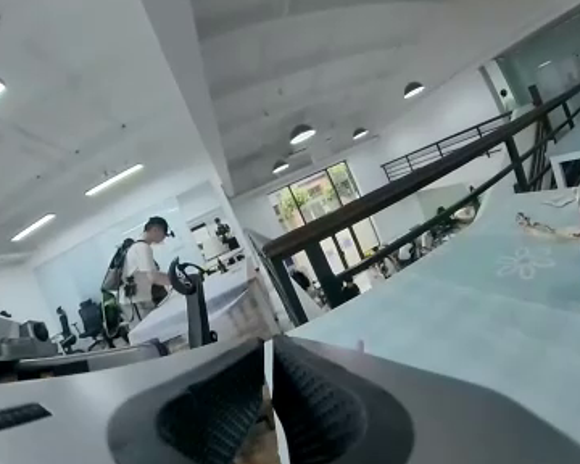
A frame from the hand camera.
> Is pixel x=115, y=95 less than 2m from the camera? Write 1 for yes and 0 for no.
0
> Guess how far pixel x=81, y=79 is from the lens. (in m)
2.08m.
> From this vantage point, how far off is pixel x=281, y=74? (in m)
4.09m.
